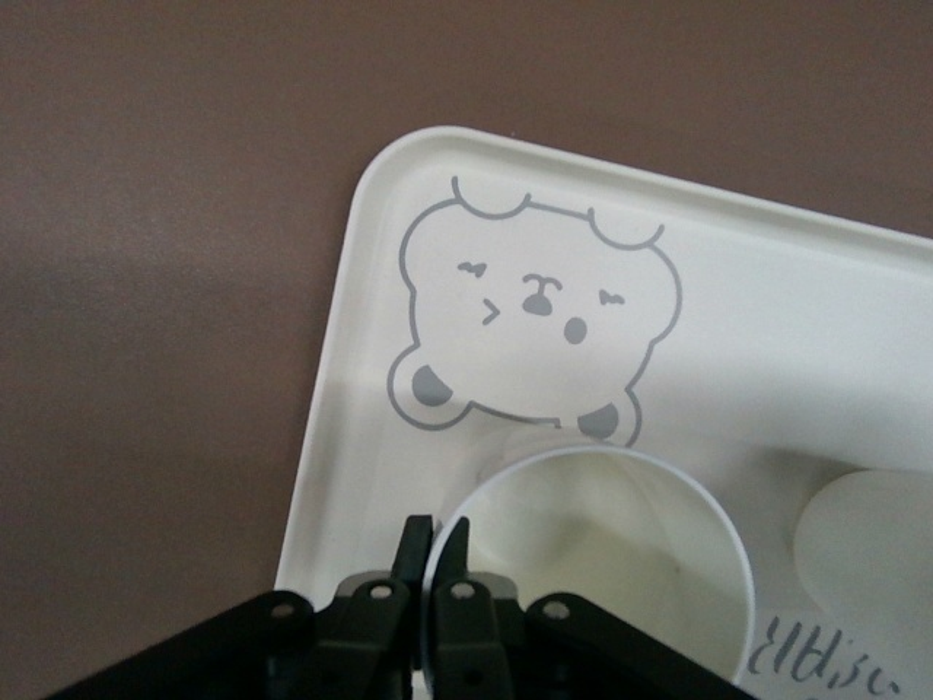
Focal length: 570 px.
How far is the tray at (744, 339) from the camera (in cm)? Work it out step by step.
True size: about 21.2 cm
Opposite edges: (323, 353), (878, 467)
Apparent size = sqrt((878 - 323)^2 + (467 - 353)^2) = 567 px
Distance = focal length * true size / apparent size = 570 * 21.2 / 567 = 21.3 cm
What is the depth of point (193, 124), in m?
0.199
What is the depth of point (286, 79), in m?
0.200
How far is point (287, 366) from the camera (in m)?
0.204
